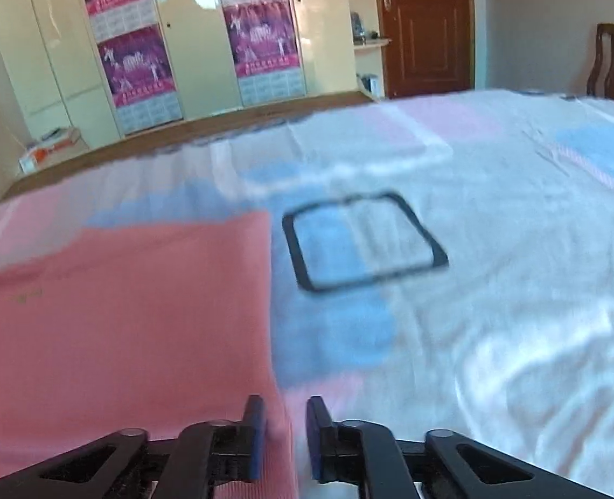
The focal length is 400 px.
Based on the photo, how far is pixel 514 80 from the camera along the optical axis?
2799 mm

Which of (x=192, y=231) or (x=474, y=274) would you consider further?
(x=192, y=231)

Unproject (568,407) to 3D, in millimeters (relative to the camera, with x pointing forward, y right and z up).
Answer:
(164, 138, -76)

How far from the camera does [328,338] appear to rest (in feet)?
0.73

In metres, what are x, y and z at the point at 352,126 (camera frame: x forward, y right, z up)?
(0.478, 0.056, 0.152)

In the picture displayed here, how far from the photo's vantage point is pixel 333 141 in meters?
0.44

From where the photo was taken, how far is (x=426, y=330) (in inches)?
8.64

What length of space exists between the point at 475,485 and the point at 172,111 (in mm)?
2564

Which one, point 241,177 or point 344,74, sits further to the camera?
point 344,74

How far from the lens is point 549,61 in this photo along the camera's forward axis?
2.32m

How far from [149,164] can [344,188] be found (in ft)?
0.88

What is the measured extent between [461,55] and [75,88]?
2.99 m

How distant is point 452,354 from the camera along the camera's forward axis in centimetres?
20.3

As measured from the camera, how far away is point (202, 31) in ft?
6.88

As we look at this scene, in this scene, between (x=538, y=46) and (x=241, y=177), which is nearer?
(x=241, y=177)

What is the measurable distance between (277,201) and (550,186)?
0.851ft

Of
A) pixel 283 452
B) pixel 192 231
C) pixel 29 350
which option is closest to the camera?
pixel 283 452

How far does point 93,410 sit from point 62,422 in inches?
0.83

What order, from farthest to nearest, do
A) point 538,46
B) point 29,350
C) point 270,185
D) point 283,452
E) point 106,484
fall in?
point 538,46 > point 270,185 > point 29,350 > point 283,452 > point 106,484

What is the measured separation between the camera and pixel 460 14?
2.83 meters

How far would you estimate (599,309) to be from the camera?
8.29 inches

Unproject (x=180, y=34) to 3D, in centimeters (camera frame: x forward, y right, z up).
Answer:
(206.7, -71.7, 131.0)

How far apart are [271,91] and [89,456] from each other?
2570 millimetres
